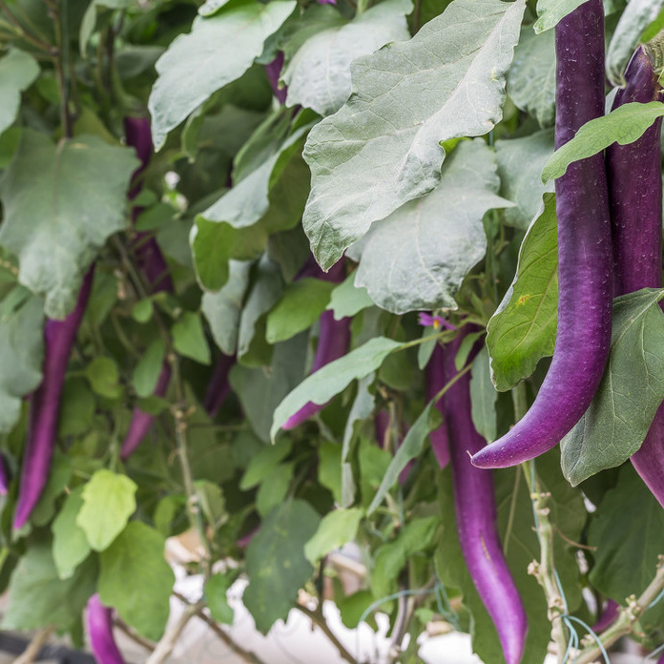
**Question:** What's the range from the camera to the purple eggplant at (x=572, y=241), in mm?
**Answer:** 747 mm

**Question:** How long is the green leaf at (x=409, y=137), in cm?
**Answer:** 16.8 cm

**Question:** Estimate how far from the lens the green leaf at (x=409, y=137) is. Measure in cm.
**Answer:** 74.2 cm

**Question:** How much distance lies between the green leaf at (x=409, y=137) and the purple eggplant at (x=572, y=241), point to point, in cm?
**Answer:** 10.6 cm

